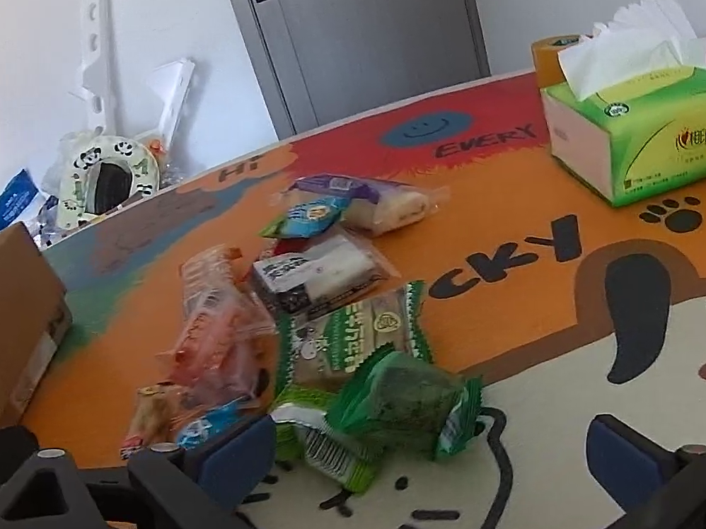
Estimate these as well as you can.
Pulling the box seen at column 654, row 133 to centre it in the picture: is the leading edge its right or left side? Left.
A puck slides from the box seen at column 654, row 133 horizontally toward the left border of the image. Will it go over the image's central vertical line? Yes.
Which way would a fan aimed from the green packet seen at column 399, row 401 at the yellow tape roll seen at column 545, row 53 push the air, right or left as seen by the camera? Right.
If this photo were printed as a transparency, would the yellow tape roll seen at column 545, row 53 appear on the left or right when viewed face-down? Left.
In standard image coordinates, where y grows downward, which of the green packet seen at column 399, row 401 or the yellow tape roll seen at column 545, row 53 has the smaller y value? The yellow tape roll.
